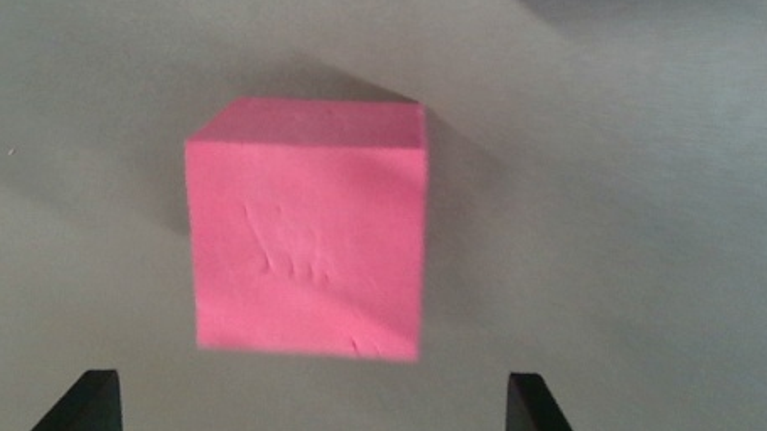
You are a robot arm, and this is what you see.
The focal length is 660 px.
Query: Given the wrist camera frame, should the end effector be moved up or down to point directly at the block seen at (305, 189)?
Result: Up.
